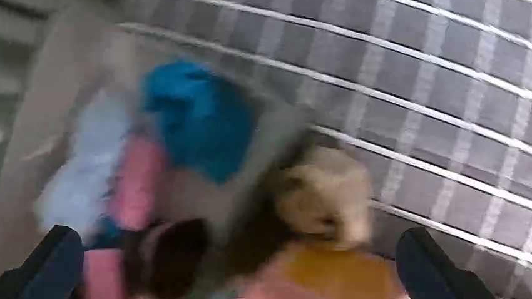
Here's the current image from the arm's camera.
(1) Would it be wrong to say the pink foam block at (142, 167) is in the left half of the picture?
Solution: no
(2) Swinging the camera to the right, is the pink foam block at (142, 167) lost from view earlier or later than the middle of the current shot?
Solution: earlier
